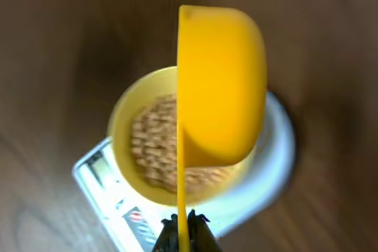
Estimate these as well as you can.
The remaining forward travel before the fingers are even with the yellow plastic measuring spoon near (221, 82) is 2.8 cm.
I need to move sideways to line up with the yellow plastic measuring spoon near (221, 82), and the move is 1.6 cm to the right.
